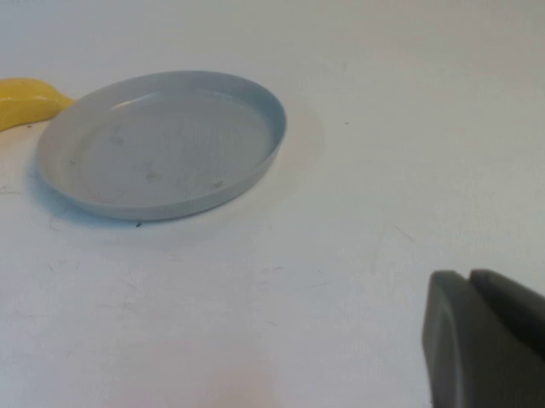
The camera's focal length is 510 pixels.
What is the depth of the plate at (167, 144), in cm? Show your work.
Actual span ≈ 19.0 cm
Edges: (38, 166), (285, 125)
Span in the image = √((285 − 38)² + (166 − 125)²) = 250 px
Distance = focal length × actual span / span in the image = 510 × 19.0 / 250 = 38.8 cm
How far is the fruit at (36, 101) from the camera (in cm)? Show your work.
Actual span ≈ 3.6 cm
Edges: (36, 80), (36, 121)
Span in the image = 121 − 80 = 41 px
Distance = focal length × actual span / span in the image = 510 × 3.6 / 41 = 44.8 cm
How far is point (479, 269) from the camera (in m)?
0.309
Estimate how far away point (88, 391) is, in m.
0.262
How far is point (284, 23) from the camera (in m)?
0.620
